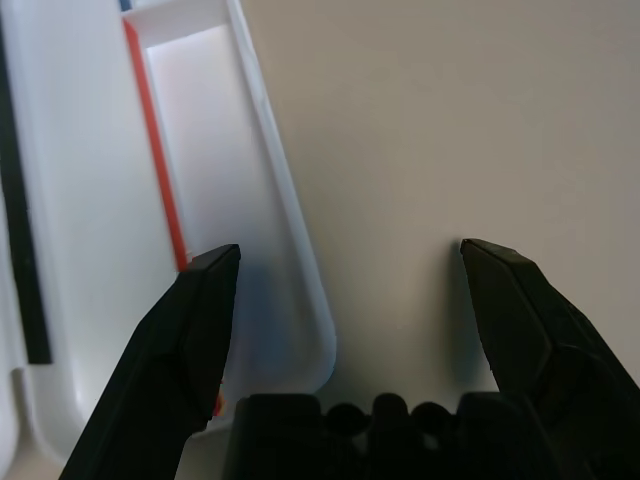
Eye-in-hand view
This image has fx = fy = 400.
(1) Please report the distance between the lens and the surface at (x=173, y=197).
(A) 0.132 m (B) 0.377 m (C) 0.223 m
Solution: A
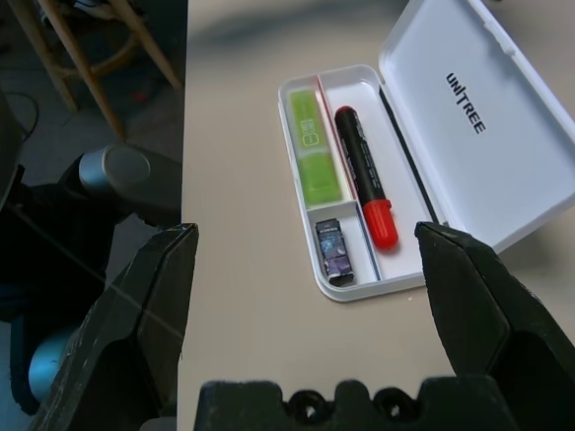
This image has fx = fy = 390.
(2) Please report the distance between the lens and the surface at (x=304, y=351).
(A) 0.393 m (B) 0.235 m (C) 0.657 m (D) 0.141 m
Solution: B
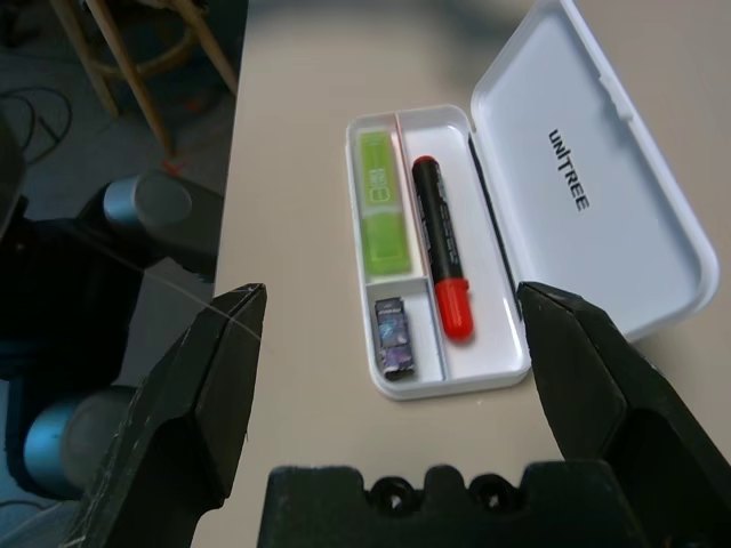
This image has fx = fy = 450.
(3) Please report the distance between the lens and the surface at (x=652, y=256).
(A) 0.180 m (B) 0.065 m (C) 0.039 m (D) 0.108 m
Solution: A
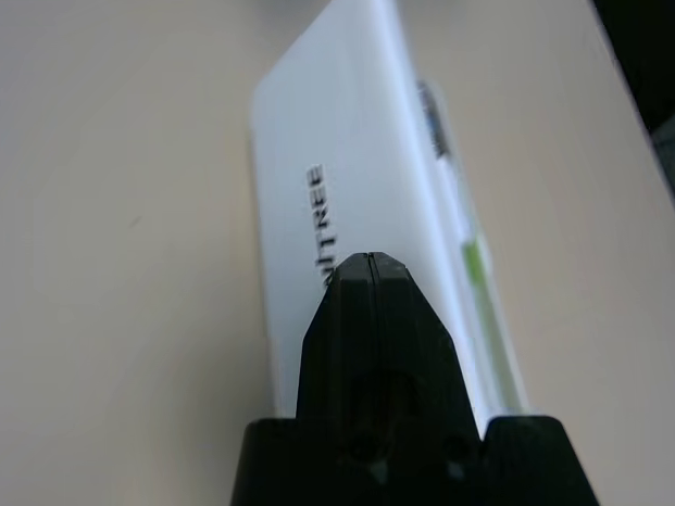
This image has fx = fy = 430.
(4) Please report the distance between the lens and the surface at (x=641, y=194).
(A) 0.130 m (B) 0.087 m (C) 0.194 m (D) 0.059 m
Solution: C
